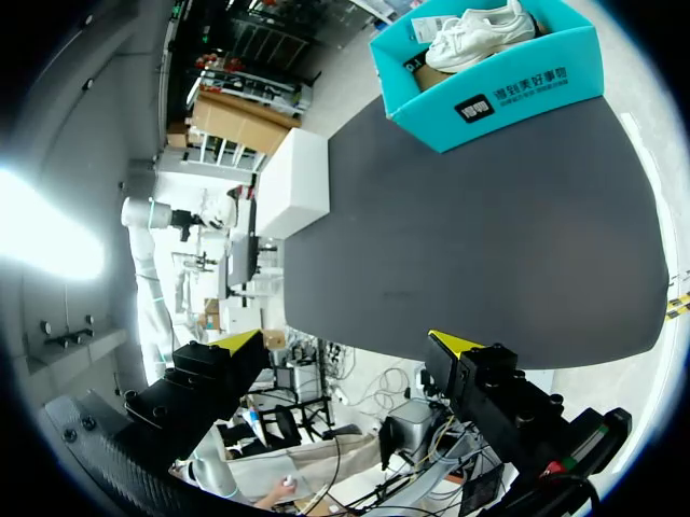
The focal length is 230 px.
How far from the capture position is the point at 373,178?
1.856ft

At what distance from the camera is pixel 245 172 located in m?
4.74

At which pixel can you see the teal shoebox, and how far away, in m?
(430,102), 0.268 m

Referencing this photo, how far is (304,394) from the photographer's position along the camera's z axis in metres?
1.83

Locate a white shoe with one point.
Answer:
[479,27]

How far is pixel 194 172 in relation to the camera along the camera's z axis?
13.211 feet

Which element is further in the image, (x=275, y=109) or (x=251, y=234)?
(x=275, y=109)

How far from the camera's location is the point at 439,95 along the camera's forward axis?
0.819 feet

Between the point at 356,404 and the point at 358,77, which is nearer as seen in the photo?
the point at 356,404

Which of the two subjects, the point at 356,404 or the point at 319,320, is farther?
the point at 356,404

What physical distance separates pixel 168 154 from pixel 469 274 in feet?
19.25

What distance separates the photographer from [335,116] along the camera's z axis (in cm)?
227.4

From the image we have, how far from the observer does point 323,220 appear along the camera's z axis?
0.75 meters

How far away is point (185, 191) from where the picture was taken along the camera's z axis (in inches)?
155.12

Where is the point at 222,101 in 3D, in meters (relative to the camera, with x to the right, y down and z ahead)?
(-1.825, -2.239, 2.427)

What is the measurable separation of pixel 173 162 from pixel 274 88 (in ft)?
9.74

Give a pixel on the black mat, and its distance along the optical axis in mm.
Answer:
(485, 237), 331 mm

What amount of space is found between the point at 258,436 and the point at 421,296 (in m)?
2.10

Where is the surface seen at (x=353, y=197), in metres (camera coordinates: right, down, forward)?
(0.017, -0.159, 0.629)

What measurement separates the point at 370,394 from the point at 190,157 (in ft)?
18.27
